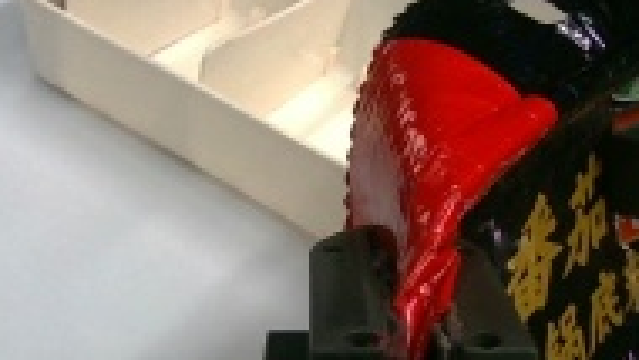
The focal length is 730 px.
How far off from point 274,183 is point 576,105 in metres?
0.186

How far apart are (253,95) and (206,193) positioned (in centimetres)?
5.4

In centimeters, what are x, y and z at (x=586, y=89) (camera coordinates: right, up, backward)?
(5.1, 1.7, -14.1)

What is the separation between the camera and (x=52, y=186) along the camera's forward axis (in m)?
0.314

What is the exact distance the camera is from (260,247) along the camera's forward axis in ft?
1.027

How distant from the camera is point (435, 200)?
0.093m

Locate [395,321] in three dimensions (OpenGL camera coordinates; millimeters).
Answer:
(9, -17, -84)

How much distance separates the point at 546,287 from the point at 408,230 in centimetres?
6.3

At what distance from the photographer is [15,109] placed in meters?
0.350

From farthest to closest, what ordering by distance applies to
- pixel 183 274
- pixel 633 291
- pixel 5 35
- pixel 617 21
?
pixel 5 35
pixel 183 274
pixel 633 291
pixel 617 21

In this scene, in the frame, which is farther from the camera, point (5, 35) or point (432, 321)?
point (5, 35)

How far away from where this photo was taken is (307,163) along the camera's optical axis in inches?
11.52

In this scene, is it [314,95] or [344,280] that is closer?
[344,280]

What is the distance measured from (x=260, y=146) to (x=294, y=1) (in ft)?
0.472

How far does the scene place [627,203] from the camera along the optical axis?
16.6cm

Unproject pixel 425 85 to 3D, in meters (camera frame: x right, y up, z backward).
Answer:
(0.017, 0.015, -0.122)

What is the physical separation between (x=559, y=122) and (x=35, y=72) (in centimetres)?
30.6

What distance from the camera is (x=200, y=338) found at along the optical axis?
0.883 feet

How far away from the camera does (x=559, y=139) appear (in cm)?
14.0

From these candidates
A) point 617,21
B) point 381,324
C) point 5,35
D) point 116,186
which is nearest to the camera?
point 381,324

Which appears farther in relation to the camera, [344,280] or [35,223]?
[35,223]

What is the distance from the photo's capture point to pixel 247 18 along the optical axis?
43.7cm
